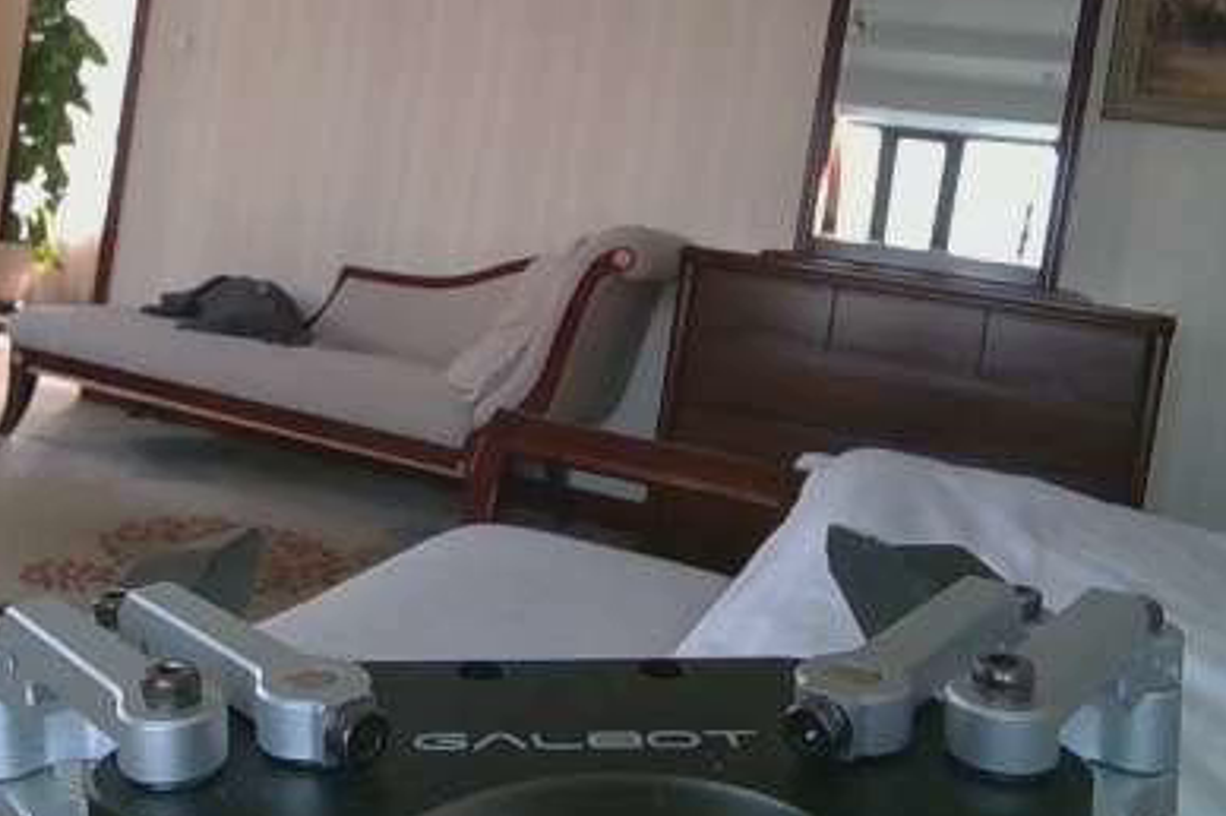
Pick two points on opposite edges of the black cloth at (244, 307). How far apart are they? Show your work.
Real size ≈ 46.8 cm
Edges: (165, 294), (302, 317)
Apparent size = √((302 - 165)² + (317 - 294)²) = 139 px
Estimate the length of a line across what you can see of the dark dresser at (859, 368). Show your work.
Real size ≈ 114.9 cm
Edges: (673, 344), (1158, 408)
Apparent size = √((1158 - 673)² + (408 - 344)²) = 489 px
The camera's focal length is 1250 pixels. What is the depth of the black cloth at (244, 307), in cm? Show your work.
Depth = focal length · real size / apparent size = 1250 · 46.8 / 139 = 420.9 cm
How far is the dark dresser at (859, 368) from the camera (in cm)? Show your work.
Depth = focal length · real size / apparent size = 1250 · 114.9 / 489 = 293.7 cm
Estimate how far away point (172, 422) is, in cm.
422.7
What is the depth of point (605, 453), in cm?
175.6
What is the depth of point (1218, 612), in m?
1.014
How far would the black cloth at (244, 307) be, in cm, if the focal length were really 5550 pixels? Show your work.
Depth = focal length · real size / apparent size = 5550 · 46.8 / 139 = 1868.6 cm
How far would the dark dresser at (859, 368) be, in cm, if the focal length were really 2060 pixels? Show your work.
Depth = focal length · real size / apparent size = 2060 · 114.9 / 489 = 484.0 cm
